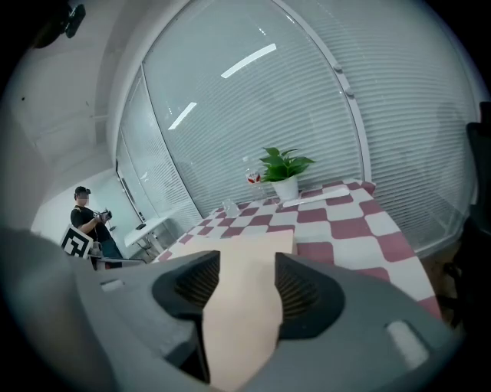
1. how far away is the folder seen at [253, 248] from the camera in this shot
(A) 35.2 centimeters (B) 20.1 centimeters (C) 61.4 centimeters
(B) 20.1 centimeters
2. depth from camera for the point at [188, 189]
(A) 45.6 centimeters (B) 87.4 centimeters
(B) 87.4 centimeters
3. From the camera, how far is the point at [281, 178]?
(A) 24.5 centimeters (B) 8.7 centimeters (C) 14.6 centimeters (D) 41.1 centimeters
(D) 41.1 centimeters
